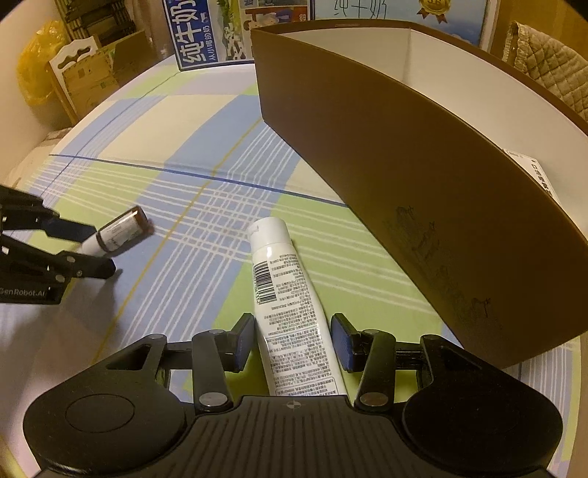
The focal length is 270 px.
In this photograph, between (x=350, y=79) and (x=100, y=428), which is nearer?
(x=100, y=428)

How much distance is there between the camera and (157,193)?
24.5cm

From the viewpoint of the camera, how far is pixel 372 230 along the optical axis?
204 millimetres

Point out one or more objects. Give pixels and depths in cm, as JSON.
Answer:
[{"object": "white tube", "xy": [284, 294], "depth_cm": 14.1}]

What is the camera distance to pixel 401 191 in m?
0.151

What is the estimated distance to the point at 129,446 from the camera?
0.036 m

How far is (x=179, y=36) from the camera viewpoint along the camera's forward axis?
14.64 inches

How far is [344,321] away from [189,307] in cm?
11.0

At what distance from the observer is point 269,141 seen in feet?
0.909

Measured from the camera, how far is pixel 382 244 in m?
0.198

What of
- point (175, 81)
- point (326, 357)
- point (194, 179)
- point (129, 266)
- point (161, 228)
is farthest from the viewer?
point (175, 81)

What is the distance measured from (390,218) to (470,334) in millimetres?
93

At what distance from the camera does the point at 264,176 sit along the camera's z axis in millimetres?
247

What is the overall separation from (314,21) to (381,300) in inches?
11.52

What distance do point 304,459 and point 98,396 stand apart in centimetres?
5.0

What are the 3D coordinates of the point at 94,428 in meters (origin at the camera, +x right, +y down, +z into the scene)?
(-0.042, 0.037, 0.037)

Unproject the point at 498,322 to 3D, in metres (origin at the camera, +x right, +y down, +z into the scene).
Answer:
(0.109, 0.036, 0.114)

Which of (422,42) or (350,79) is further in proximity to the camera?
(422,42)
